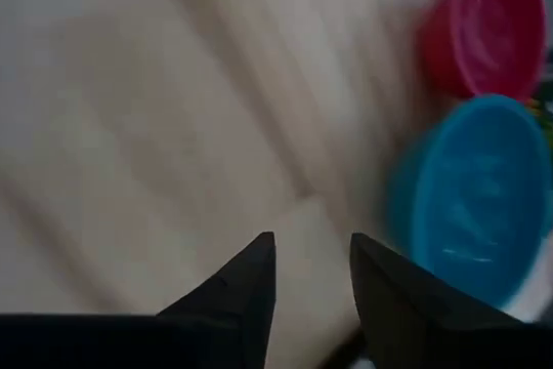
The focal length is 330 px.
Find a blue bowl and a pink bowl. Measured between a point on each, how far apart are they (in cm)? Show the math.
Blue bowl: pixel (478, 195), depth ≈ 28.6 cm
Pink bowl: pixel (483, 46), depth ≈ 27.1 cm
Gap across the image ≈ 12.3 cm
Depth gap = 28.6 − 27.1 = 1.5 cm
Straight-line distance = √(gap across the image² + depth gap²) = √(12.3² + 1.5²) = 12.4 cm
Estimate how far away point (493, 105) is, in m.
0.23
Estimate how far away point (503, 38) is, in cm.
26.9
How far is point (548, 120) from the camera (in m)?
0.27
